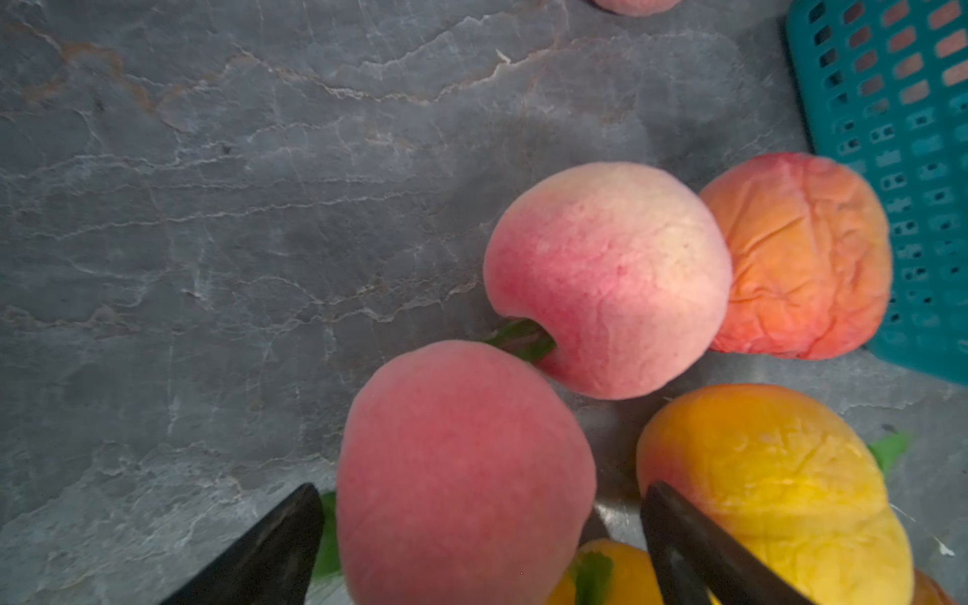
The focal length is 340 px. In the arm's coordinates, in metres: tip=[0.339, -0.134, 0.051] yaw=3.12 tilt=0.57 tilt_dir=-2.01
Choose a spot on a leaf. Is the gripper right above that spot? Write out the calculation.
Leaf: at (593, 565)
Where the gripper would land: (481, 497)
Offset right in the image ≈ 0.043 m
Offset up in the image ≈ -0.033 m
Image right, in the arm's axes = (cos(yaw), sin(yaw)) = (cos(3.12), sin(3.12)) = (-1.000, 0.022)
Image up, in the arm's axes = (-sin(yaw), cos(yaw)) = (-0.022, -1.000)
Move = offset right · image right + offset up · image up = 0.043 · (-1.000, 0.022) + (-0.033) · (-0.022, -1.000) = (-0.042, 0.034) m
New position = tip + move = (0.339, -0.134) + (-0.042, 0.034) = (0.297, -0.100) m
Distance to move = √((-0.042)² + 0.034²) = 0.054 m
Lined up (within 0.02 m)? 0.054 ≥ 0.02, so no
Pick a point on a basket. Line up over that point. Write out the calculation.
Basket: at (879, 55)
Where the gripper would land: (481, 497)
Offset right in the image ≈ 0.181 m
Offset up in the image ≈ 0.155 m
Image right, in the arm's axes = (cos(yaw), sin(yaw)) = (cos(3.12), sin(3.12)) = (-1.000, 0.022)
Image up, in the arm's axes = (-sin(yaw), cos(yaw)) = (-0.022, -1.000)
Move = offset right · image right + offset up · image up = 0.181 · (-1.000, 0.022) + 0.155 · (-0.022, -1.000) = (-0.184, -0.151) m
New position = tip + move = (0.339, -0.134) + (-0.184, -0.151) = (0.155, -0.285) m
Distance to move = √((-0.184)² + (-0.151)²) = 0.238 m
Lined up already (within 0.02 m)? 0.238 ≥ 0.02, so no
